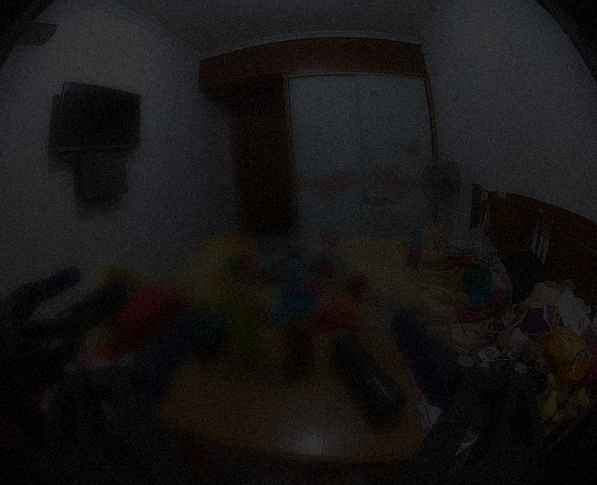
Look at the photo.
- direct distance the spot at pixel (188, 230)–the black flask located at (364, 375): 2.24m
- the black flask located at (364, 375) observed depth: 0.33m
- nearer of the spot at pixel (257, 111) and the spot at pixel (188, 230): the spot at pixel (188, 230)
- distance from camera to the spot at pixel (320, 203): 2.40m
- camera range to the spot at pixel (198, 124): 2.24m
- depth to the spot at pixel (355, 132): 2.09m
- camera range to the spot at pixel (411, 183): 2.13m
